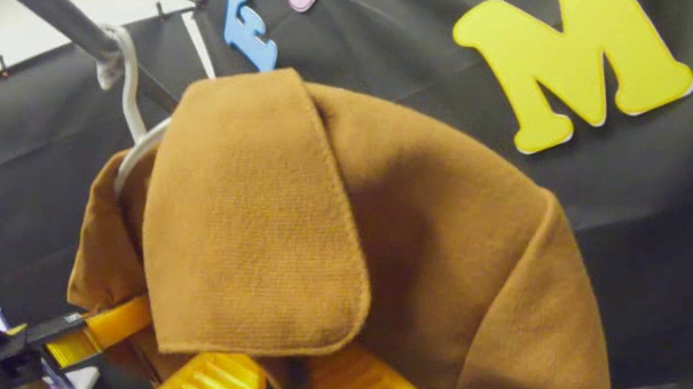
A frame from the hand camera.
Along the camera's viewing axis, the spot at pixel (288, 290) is 4 inches out.
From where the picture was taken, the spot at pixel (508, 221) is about 5 inches away.
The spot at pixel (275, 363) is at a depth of 4 inches.
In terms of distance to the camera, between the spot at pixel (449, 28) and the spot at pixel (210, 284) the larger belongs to the spot at pixel (449, 28).
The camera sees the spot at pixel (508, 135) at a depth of 23 inches.
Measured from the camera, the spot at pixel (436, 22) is 23 inches away.
